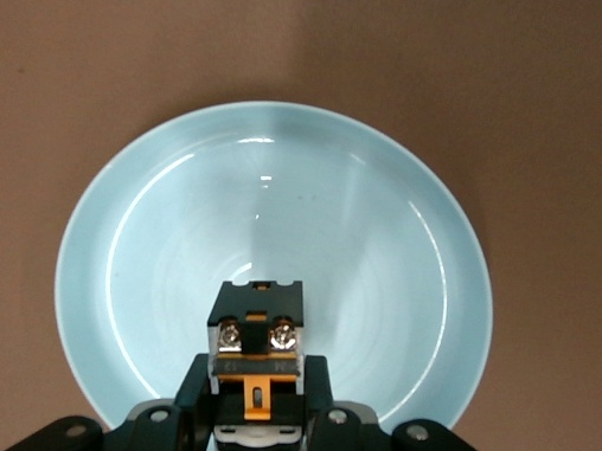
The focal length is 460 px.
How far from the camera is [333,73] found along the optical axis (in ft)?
0.61

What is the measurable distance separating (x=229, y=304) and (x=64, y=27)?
0.456 feet

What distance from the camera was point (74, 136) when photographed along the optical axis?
0.20 m

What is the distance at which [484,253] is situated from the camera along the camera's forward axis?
0.662ft

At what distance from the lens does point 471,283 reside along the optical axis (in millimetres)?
192

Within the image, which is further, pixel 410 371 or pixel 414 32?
pixel 410 371

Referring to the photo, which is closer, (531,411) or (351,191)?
(351,191)

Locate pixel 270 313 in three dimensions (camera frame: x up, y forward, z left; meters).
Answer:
(-0.026, 0.135, 0.009)

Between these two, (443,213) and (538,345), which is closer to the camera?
(443,213)

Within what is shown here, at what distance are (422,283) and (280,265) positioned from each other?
0.06 metres

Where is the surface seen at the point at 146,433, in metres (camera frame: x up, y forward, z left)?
(-0.050, 0.109, 0.037)

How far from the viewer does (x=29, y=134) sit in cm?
19.8

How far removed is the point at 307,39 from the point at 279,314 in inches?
4.39

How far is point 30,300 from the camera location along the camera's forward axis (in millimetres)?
219

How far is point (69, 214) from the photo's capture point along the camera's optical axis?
8.15 inches

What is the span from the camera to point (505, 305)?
0.681 ft

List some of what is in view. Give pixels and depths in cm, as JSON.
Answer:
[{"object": "orange switch", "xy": [256, 345], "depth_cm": 12.9}]

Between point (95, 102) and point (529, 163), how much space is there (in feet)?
0.60
